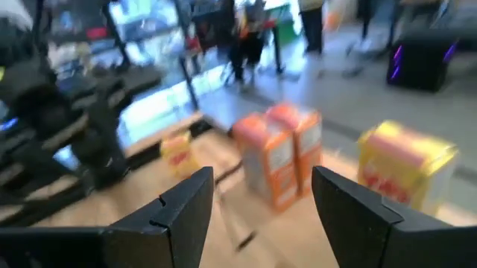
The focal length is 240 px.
The arm's lateral step to align the jaws with the yellow box near (408, 159) is 138 mm right.
The gap between the jaw tips and the orange box near (264, 140) is about 170 mm.
Moving straight along its axis, the tool tip reaches the level of the yellow box near (408, 159) after 99 mm.
